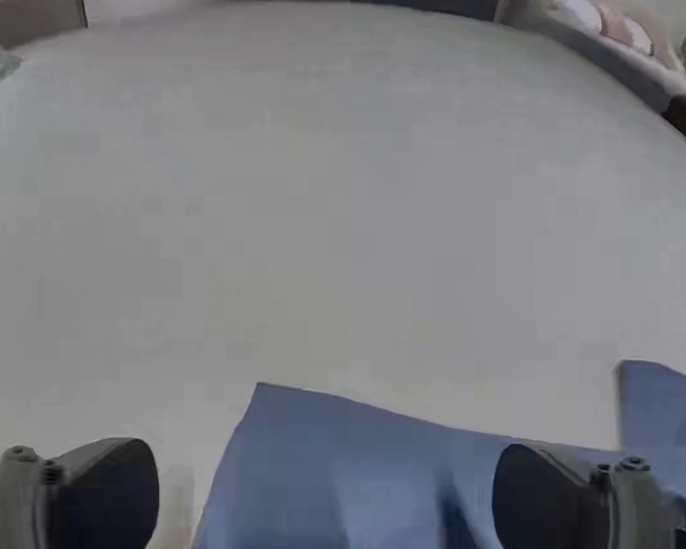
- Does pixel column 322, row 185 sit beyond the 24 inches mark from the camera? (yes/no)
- No
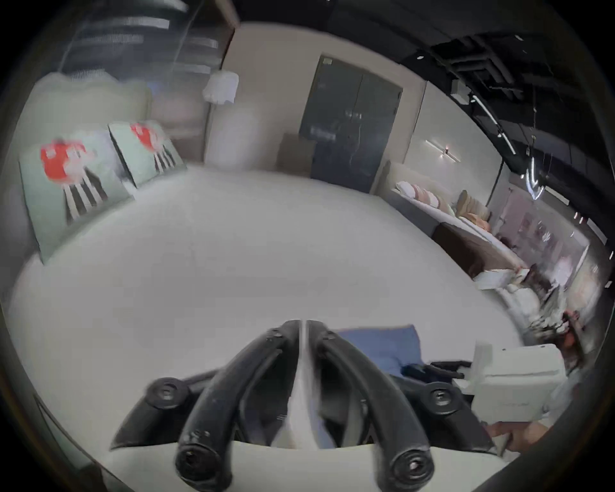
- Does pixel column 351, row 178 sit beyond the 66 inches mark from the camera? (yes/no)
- Yes
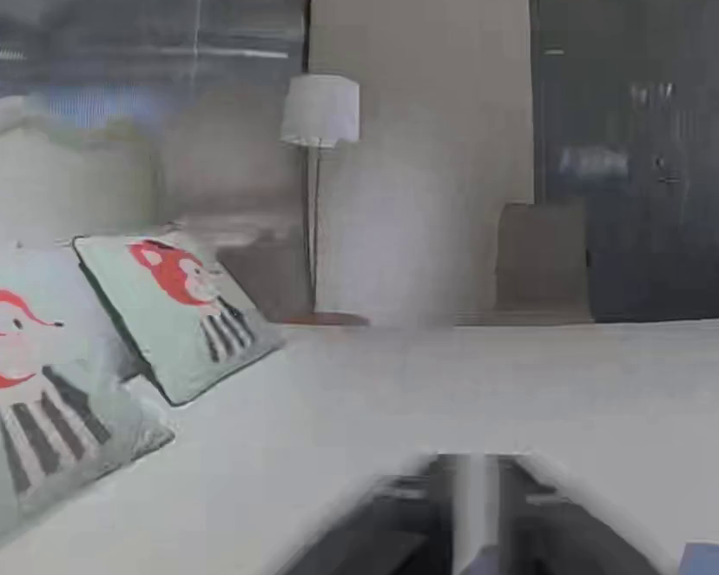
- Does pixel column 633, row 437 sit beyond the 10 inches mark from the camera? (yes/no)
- Yes
